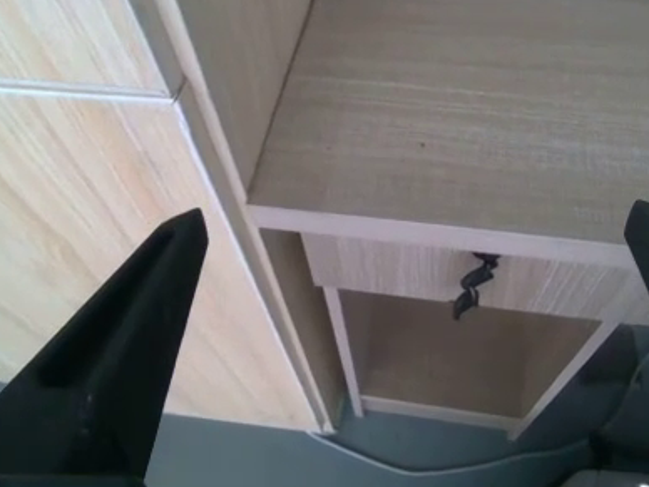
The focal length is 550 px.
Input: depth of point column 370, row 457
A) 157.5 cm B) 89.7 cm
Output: B
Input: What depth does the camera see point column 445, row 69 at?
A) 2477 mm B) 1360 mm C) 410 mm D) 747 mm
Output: C
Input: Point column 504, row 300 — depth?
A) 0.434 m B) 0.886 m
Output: A
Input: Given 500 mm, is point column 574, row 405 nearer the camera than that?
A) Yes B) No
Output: B
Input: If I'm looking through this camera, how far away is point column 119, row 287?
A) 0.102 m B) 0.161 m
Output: A
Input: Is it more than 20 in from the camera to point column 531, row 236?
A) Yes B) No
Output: B
